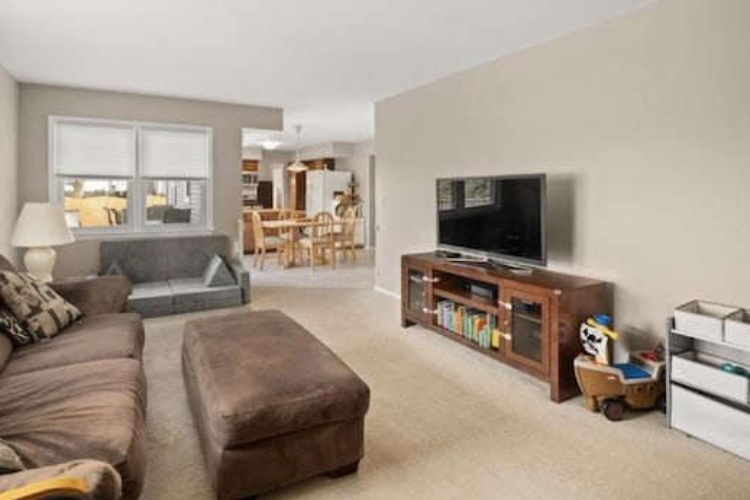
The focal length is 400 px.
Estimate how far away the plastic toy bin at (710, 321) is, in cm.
210.9
